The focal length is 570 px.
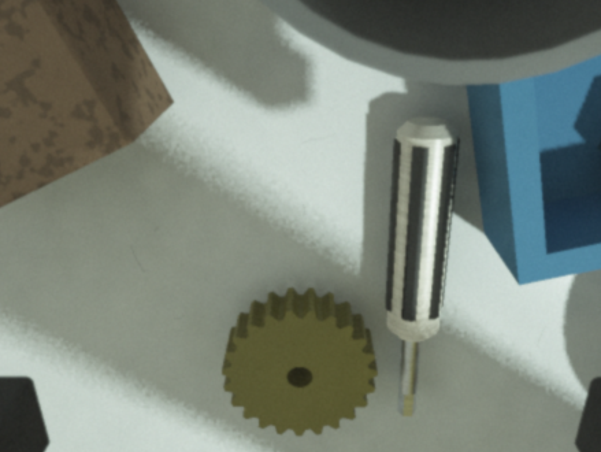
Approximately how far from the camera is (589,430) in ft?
0.306

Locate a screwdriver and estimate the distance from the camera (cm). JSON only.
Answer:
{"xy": [419, 240], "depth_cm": 16.2}

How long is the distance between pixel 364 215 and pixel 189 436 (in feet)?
0.365

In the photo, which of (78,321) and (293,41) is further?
(78,321)

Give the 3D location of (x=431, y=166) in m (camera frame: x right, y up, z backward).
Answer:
(0.036, 0.016, -0.154)

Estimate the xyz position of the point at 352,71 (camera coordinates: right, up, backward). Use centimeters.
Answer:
(1.5, 4.4, -16.1)

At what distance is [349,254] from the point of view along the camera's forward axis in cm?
18.4

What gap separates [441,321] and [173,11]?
130mm

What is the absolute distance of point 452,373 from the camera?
203 mm

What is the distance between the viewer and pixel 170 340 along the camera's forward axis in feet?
0.652

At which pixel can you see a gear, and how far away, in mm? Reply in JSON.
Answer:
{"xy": [300, 343], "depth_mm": 181}

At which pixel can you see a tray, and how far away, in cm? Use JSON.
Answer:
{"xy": [571, 165], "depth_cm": 16.8}

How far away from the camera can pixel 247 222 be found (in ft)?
0.591

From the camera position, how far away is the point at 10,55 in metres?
0.117

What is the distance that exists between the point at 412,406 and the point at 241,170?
0.100 meters

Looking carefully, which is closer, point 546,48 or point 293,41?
point 546,48

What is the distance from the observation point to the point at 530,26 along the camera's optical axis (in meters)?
0.080

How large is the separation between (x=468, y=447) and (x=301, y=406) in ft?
0.245

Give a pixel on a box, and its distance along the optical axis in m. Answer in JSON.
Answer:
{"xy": [47, 81], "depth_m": 0.119}

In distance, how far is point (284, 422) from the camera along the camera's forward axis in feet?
0.637

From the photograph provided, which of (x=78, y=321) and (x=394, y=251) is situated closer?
(x=394, y=251)
